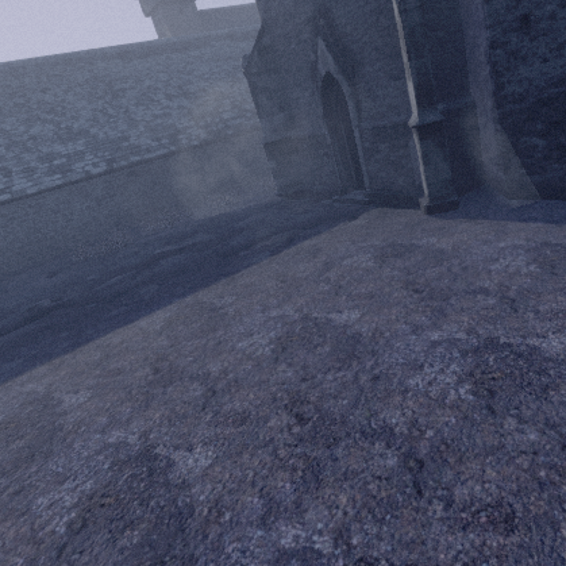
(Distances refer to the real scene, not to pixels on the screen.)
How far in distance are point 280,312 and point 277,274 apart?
6.77 feet

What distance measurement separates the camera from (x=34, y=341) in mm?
11092

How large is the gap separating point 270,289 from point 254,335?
6.30 feet

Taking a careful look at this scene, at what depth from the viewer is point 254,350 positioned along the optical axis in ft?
24.2

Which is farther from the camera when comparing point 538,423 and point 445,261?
point 445,261

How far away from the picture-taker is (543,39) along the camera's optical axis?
8.08 metres

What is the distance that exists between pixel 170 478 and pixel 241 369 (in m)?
2.02

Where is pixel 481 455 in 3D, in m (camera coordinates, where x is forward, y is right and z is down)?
(4.08, 1.95, 1.68)

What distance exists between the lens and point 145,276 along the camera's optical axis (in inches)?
532

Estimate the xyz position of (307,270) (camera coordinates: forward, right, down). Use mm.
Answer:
(9977, 614, -298)

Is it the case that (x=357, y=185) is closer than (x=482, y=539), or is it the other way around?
(x=482, y=539)

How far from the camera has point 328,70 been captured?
508 inches

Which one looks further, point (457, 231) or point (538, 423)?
point (457, 231)

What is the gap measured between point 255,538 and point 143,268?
37.5 feet

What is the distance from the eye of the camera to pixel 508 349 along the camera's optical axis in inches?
209

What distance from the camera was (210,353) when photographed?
7.79 m

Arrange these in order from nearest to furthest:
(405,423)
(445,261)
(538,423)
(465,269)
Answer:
1. (538,423)
2. (405,423)
3. (465,269)
4. (445,261)

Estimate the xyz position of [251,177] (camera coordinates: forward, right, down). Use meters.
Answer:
(24.61, -1.62, -6.00)

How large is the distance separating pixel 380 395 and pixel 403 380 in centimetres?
38

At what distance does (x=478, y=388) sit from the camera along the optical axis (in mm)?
4888

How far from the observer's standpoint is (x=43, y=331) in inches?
454

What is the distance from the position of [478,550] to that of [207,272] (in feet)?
32.0

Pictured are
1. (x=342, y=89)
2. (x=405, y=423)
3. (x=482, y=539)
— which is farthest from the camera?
(x=342, y=89)
